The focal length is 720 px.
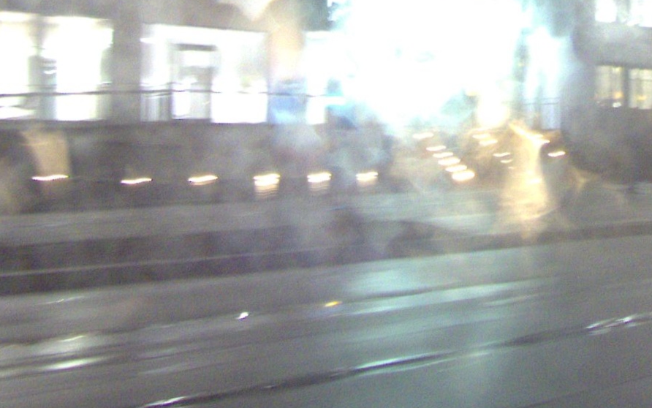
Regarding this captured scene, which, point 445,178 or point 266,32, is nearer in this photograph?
point 445,178

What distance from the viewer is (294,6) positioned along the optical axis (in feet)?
73.1

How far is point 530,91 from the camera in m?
27.3

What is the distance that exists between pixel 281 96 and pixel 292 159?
15.5ft

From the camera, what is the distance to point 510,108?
23432 mm

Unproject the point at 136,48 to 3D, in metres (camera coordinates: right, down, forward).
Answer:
(-5.32, -4.21, 20.31)

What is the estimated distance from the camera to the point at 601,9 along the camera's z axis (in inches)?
1112

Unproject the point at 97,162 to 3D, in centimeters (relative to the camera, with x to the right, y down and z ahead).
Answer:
(-497, -89, 1614)

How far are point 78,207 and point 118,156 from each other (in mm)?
4314

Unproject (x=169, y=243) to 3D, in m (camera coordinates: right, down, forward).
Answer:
(-1.84, 0.44, 8.80)

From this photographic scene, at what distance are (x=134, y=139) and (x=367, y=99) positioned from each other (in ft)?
23.4

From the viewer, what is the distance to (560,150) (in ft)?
67.4

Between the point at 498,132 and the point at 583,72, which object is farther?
the point at 583,72

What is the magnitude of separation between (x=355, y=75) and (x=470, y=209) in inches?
362

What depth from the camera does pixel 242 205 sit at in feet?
40.7

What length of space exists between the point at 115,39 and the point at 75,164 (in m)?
5.48

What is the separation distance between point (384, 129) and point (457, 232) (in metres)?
9.28

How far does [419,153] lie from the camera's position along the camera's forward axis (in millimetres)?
17879

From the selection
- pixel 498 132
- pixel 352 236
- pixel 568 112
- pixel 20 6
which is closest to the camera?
pixel 352 236

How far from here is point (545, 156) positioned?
19.5m

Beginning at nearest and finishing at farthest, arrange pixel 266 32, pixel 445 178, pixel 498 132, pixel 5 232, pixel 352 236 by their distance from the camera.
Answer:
1. pixel 5 232
2. pixel 352 236
3. pixel 445 178
4. pixel 498 132
5. pixel 266 32

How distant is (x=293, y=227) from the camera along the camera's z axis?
988 centimetres
